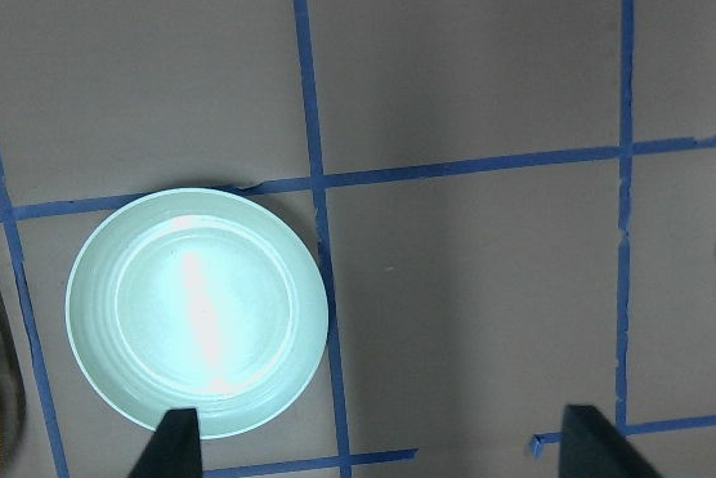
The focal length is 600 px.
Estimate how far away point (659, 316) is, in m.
0.497
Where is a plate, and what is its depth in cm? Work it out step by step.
Position in the image: (195, 295)
Endpoints: (66, 290), (326, 333)
Apparent size = √((326 − 66)² + (333 − 290)²) = 264 px
Real size ≈ 19.8 cm
Depth = focal length × real size / apparent size = 600 × 19.8 / 264 = 45.0 cm
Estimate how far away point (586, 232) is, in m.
0.478
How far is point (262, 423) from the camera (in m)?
0.477
